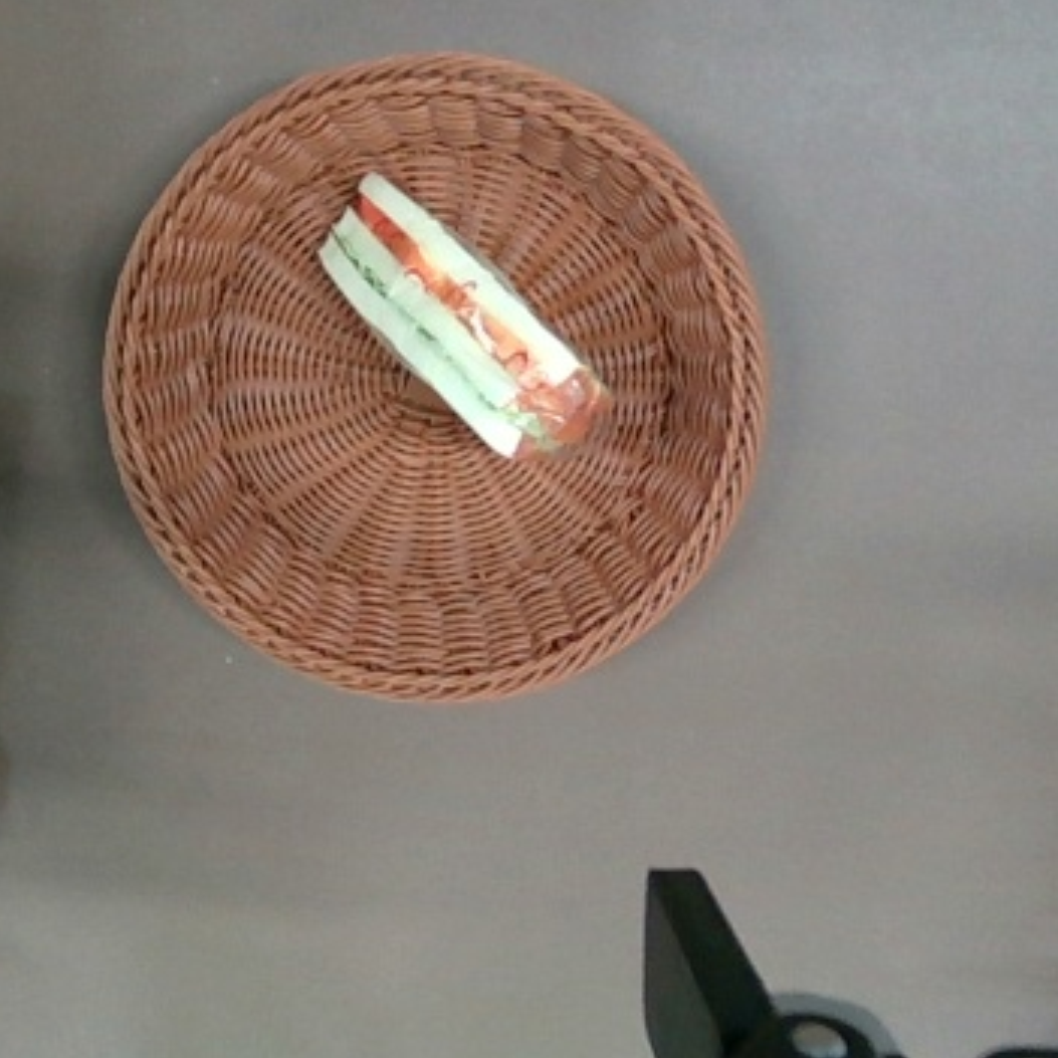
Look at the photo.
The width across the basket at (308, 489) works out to 29.1 cm.
